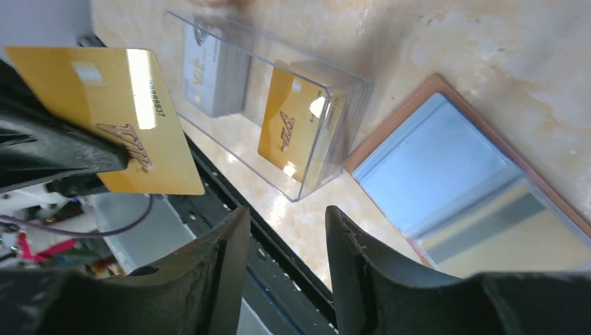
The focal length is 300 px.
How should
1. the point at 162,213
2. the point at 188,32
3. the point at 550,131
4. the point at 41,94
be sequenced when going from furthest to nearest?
the point at 162,213 → the point at 188,32 → the point at 550,131 → the point at 41,94

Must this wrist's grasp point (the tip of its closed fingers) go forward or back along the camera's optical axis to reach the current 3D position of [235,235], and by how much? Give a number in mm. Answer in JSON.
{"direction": "back", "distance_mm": 39}

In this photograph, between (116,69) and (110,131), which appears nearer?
(116,69)

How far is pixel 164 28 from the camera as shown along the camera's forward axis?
39.2 cm

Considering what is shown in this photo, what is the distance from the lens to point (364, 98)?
0.239 metres

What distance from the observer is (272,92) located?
24.5 cm

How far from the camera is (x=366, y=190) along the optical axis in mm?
251

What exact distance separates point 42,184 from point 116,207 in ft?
1.299

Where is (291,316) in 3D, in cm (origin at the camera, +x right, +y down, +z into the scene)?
(-0.5, 19.1, 39.0)

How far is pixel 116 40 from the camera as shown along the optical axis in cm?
49.7

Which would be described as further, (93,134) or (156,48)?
(156,48)

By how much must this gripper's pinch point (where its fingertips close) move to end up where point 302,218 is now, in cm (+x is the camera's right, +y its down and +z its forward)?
(1.1, 3.3, 17.8)

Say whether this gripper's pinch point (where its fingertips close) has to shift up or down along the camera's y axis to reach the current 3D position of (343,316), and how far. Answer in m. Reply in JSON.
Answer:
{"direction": "down", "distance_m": 0.031}

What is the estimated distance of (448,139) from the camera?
19.9 cm

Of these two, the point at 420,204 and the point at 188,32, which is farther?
the point at 188,32

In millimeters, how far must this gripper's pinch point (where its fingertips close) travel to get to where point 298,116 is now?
106

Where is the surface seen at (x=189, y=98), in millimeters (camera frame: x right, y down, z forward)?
(-116, -77, 327)

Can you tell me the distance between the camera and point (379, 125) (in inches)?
9.31

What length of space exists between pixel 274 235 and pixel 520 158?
0.264m

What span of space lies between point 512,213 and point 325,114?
137 millimetres

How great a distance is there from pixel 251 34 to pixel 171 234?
0.413m

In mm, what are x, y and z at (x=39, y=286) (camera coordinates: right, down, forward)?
(-27, 12, 32)

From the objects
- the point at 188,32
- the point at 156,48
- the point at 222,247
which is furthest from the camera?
the point at 156,48

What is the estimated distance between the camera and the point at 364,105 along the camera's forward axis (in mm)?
242

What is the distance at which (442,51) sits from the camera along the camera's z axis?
7.69 inches

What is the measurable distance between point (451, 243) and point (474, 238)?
16mm

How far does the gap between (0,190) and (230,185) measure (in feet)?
0.886
